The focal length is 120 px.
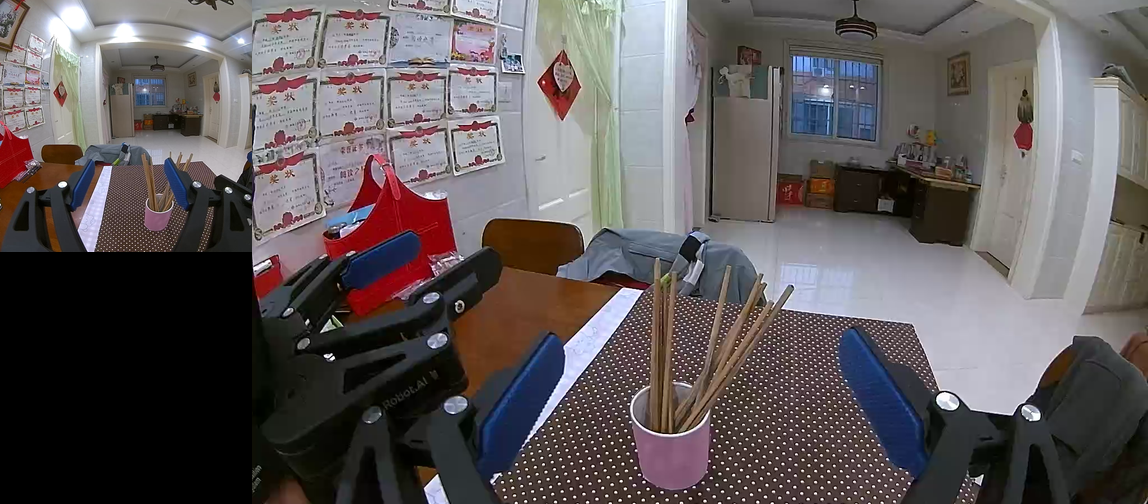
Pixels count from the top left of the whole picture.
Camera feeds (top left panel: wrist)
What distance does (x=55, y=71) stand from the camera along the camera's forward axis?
132.6 centimetres

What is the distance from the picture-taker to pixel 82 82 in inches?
84.84

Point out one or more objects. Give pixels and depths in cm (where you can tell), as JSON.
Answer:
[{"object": "pink cup", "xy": [157, 213], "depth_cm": 24.0}, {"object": "red bag", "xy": [7, 157]}, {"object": "tabletop", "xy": [54, 174], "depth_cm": 58.8}]

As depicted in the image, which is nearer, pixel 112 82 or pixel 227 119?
pixel 227 119

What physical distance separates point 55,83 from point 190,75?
14.376 ft

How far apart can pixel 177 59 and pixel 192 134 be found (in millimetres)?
2567

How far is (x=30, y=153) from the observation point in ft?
2.189

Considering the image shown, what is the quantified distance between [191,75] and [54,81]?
434.7cm

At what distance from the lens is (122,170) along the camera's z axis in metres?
0.649

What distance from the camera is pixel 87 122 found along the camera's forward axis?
2.304 meters

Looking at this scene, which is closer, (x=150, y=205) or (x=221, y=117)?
(x=150, y=205)

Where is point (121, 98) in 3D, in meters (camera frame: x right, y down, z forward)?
(-0.156, -0.845, 3.667)

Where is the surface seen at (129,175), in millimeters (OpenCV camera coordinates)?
(19, 264, 597)

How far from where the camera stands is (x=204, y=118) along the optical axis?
3.133 meters

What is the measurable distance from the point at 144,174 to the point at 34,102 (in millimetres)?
1205

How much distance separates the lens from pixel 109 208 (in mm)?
374

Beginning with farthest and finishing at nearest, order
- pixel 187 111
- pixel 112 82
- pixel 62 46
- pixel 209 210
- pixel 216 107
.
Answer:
pixel 112 82 → pixel 187 111 → pixel 216 107 → pixel 62 46 → pixel 209 210

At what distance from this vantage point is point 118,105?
3699 mm
